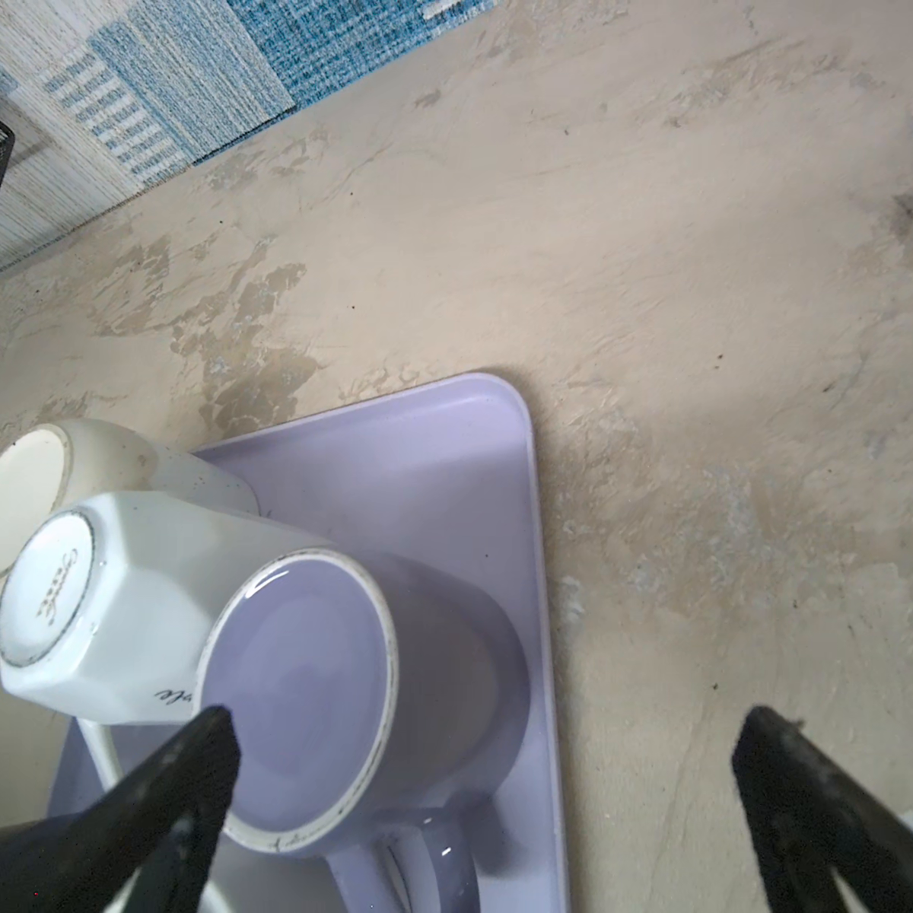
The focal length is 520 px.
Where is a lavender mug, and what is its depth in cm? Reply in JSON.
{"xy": [361, 663], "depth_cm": 13.9}
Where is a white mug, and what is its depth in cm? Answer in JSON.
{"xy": [77, 458], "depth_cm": 21.9}
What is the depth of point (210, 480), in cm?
26.8
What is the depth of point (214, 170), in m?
0.475
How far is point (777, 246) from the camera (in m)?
0.233
